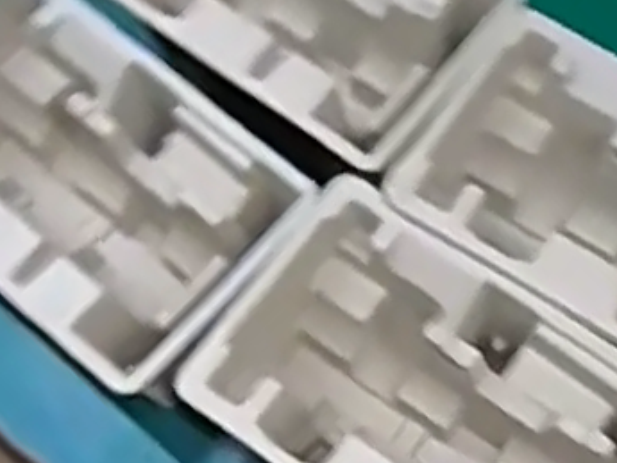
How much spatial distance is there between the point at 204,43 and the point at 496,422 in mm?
261

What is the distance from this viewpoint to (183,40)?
2.072ft

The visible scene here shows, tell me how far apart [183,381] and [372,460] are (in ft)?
0.334

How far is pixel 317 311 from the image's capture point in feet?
2.111

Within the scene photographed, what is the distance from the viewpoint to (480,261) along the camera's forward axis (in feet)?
1.846

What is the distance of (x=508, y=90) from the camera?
0.642 m

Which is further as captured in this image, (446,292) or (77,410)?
(77,410)

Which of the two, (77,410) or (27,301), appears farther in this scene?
(77,410)

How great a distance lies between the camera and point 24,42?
68.4 centimetres

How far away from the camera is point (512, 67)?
638mm

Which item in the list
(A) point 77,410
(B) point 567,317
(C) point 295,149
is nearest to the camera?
(B) point 567,317

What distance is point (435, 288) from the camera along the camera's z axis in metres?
0.569

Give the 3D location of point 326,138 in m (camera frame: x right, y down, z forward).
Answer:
(0.010, -0.049, 0.601)

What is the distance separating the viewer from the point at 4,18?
666 millimetres

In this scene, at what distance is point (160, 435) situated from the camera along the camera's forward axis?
0.671m

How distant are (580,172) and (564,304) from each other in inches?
4.43

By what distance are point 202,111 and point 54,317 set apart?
13.5cm

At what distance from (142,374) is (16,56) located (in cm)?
23.0

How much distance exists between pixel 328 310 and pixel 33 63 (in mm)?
235

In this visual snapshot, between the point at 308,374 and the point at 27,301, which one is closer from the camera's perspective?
the point at 27,301

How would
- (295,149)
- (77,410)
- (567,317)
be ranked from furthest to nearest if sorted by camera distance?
(77,410) → (295,149) → (567,317)

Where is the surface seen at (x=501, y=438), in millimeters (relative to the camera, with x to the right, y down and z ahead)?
(106, 114, 606)

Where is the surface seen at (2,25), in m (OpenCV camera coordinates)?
(-0.171, -0.116, 0.667)
